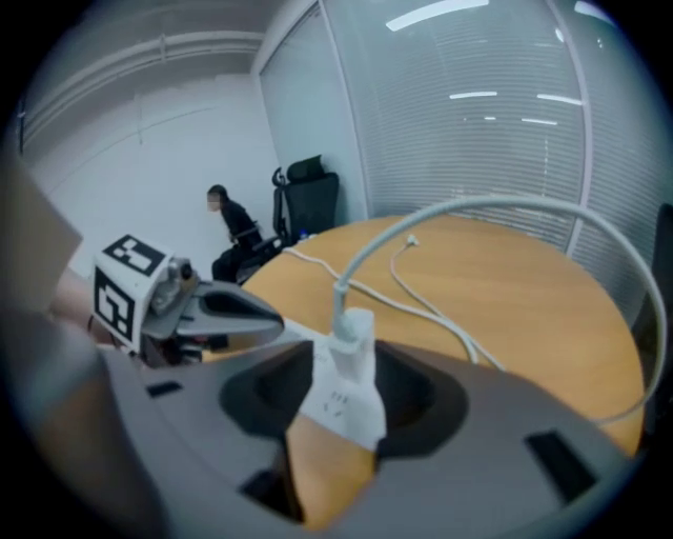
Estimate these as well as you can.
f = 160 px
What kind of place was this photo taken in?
It looks like an office or meeting room with glass partitions.

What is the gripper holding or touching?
It has a white plug with a cable attached between its jaws.

Where along the depth axis is the white charger seen at (352,342), counting from the camera?
roughly 4.8 inches

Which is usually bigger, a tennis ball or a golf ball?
A tennis ball

Please give distance of the white charger seen at (352,342) from point (290,120).
roughly 65.5 inches

What is the Euclidean distance between point (284,203) and point (262,148)?
roughly 30.6 inches

Is point (262,148) nearer the camera than point (315,175) is? Return a boolean.
false

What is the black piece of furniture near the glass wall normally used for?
Sitting on

